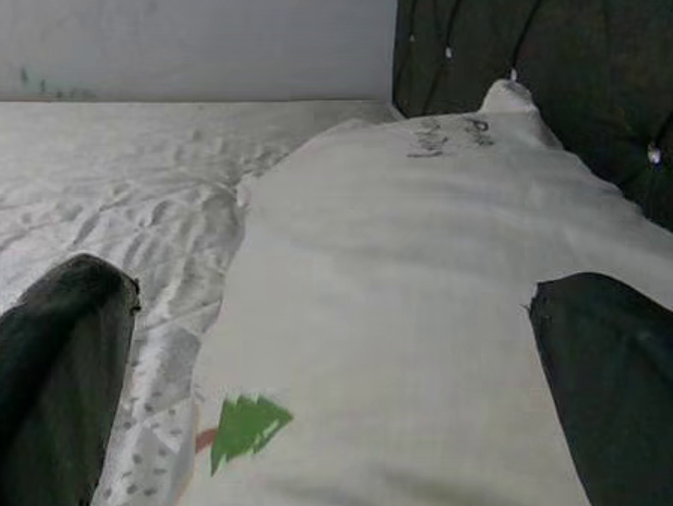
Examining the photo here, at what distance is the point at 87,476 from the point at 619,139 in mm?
525

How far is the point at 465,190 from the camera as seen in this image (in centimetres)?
38.9

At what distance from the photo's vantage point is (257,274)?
38.6cm

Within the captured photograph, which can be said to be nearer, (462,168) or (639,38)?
(462,168)

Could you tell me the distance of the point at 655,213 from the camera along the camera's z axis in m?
0.47

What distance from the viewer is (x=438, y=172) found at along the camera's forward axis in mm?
420

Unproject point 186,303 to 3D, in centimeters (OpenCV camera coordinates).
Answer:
(-15.3, 5.1, 61.1)

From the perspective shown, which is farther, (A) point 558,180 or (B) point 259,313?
(A) point 558,180

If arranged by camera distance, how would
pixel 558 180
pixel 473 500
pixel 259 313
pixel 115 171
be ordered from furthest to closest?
pixel 115 171
pixel 558 180
pixel 259 313
pixel 473 500

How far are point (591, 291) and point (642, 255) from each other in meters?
0.25

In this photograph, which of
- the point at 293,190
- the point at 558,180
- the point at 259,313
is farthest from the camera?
the point at 293,190

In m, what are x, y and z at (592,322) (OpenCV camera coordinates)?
(0.036, 0.010, 0.088)

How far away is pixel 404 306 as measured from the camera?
0.30m

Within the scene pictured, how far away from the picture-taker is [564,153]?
515mm

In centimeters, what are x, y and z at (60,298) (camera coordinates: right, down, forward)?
(-3.6, 0.6, 7.7)

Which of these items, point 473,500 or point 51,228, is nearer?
point 473,500

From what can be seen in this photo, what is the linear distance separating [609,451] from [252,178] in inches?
35.00

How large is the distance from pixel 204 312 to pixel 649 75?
429mm

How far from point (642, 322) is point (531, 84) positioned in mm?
645

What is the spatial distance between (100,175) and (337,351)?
759 millimetres

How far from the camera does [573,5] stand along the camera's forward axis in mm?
591

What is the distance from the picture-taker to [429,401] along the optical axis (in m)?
0.25

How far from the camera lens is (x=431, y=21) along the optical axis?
1.07 meters
